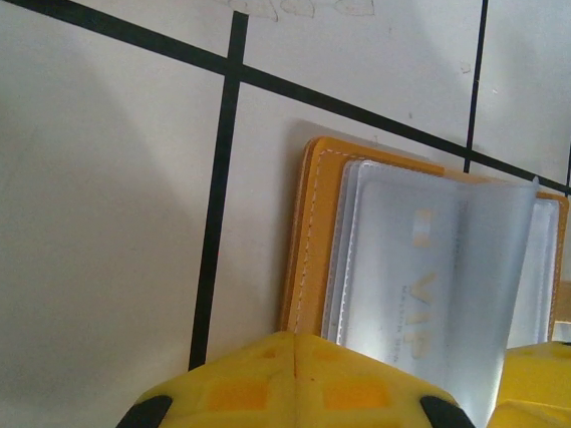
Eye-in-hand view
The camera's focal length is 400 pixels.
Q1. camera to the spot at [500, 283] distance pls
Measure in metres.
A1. 0.121

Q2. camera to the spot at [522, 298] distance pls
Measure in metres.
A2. 0.165

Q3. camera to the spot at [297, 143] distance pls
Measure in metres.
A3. 0.099

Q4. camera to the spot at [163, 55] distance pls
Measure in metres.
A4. 0.078

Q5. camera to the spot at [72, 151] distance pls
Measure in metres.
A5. 0.070

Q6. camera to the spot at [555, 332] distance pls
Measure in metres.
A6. 0.209

